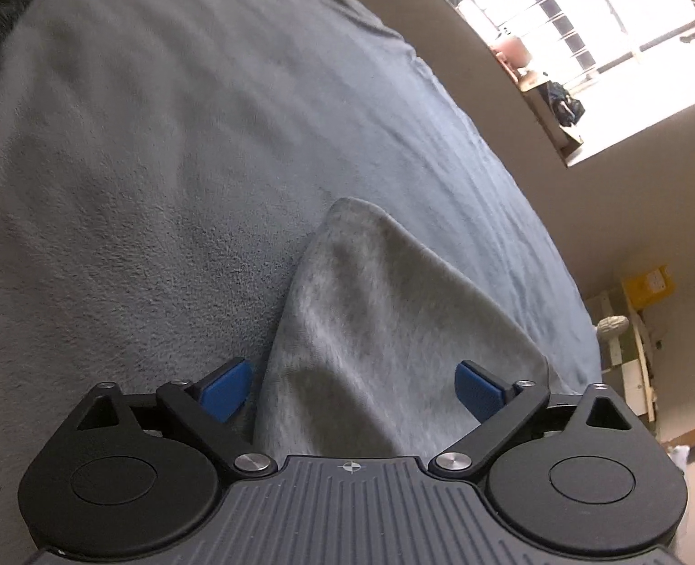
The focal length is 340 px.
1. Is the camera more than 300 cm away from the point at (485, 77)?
Nope.
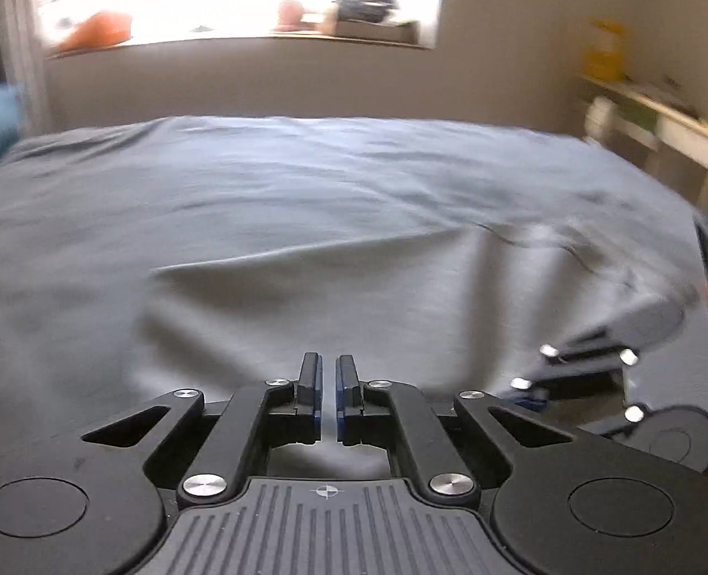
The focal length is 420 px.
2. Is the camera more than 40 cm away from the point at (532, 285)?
Nope.
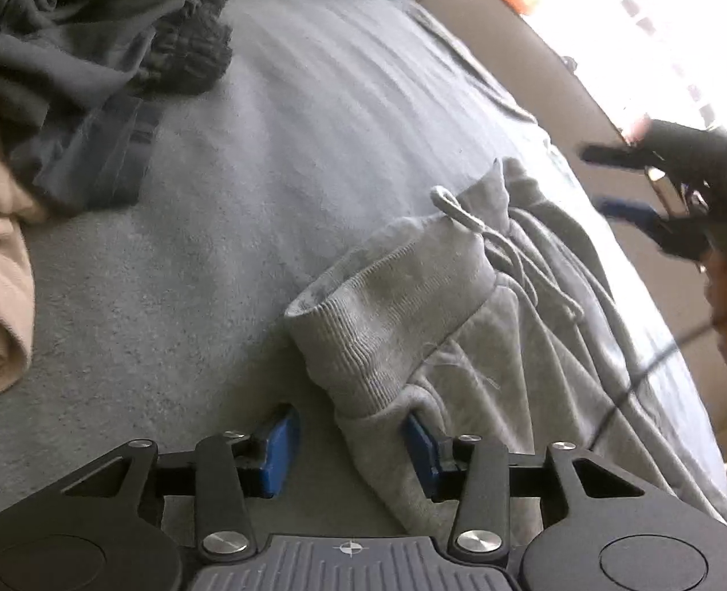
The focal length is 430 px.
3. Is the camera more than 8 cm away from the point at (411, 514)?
Yep.
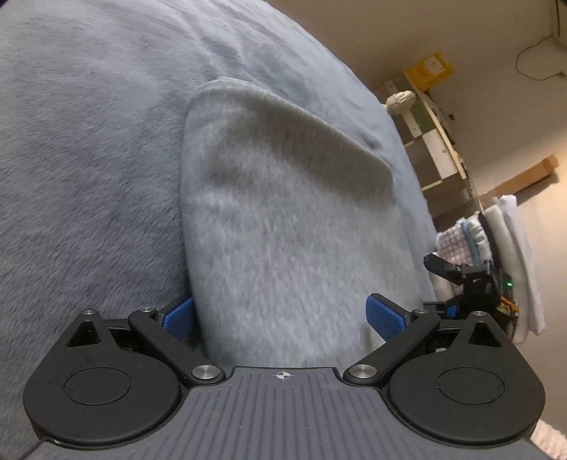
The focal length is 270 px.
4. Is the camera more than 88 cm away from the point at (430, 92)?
Yep.
